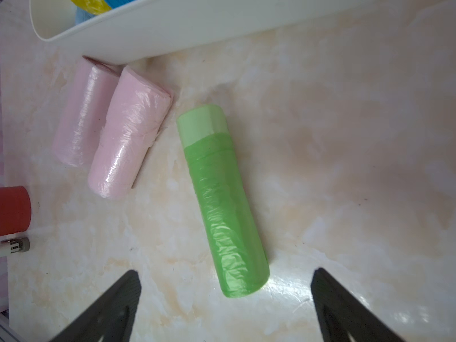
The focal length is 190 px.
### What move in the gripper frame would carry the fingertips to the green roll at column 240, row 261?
right: 1.3 centimeters, then down: 3.7 centimeters, then forward: 4.2 centimeters

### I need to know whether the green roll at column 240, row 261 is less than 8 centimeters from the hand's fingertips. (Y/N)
Y

